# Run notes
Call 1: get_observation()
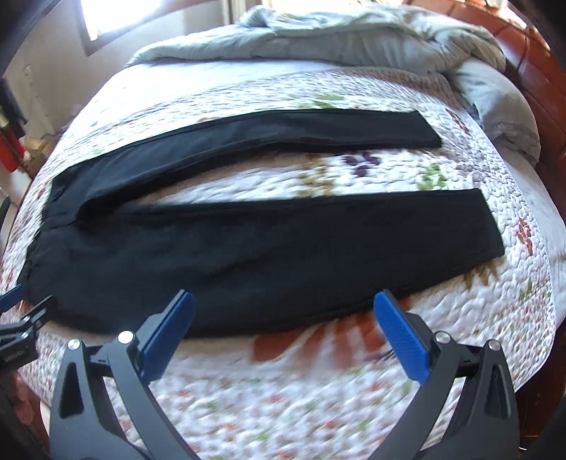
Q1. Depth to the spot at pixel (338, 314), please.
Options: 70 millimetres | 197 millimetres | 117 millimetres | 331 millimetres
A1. 197 millimetres

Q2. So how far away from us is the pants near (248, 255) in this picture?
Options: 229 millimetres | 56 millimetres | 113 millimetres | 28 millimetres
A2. 229 millimetres

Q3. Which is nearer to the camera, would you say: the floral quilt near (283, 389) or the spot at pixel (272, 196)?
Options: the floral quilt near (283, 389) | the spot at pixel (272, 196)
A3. the floral quilt near (283, 389)

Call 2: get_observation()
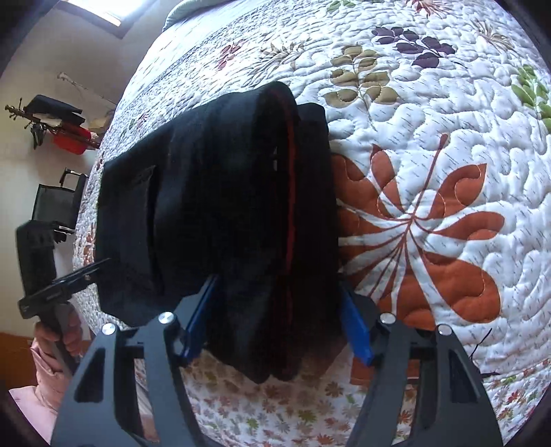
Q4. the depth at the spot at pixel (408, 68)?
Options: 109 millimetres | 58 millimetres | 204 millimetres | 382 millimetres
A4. 109 millimetres

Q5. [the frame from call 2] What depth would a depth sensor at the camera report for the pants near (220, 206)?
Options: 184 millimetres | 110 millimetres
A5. 110 millimetres

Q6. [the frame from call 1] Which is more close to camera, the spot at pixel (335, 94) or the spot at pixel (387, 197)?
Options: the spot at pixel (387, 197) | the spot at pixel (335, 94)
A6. the spot at pixel (387, 197)

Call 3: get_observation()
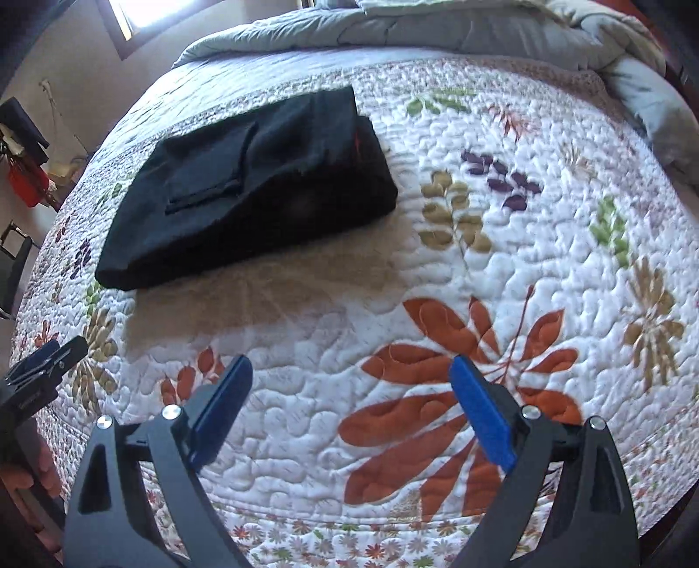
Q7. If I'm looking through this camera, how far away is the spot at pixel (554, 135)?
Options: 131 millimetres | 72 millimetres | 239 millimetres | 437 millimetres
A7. 239 millimetres

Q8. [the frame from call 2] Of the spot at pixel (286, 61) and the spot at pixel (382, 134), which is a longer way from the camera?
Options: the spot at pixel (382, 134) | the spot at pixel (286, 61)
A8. the spot at pixel (286, 61)

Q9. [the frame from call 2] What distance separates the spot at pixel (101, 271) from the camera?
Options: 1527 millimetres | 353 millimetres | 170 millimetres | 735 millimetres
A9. 170 millimetres

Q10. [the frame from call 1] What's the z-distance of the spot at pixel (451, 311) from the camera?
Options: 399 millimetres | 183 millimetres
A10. 183 millimetres

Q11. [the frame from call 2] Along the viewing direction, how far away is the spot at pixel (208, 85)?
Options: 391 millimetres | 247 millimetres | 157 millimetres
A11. 247 millimetres

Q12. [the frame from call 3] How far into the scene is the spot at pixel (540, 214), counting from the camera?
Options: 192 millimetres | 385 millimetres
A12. 192 millimetres

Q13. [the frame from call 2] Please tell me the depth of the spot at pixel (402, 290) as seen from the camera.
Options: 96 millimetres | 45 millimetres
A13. 96 millimetres

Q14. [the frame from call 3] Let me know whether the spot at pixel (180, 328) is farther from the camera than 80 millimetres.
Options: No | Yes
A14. Yes

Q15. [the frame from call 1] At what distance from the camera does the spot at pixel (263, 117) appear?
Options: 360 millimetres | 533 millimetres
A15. 360 millimetres

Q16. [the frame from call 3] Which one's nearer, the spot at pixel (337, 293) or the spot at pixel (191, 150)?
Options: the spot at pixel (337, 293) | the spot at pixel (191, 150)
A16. the spot at pixel (337, 293)

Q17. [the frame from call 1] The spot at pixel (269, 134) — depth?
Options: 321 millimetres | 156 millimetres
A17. 321 millimetres

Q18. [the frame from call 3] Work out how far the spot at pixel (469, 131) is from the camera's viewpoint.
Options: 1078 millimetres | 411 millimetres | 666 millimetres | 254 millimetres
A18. 254 millimetres

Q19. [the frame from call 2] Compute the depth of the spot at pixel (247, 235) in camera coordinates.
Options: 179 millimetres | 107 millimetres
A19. 107 millimetres

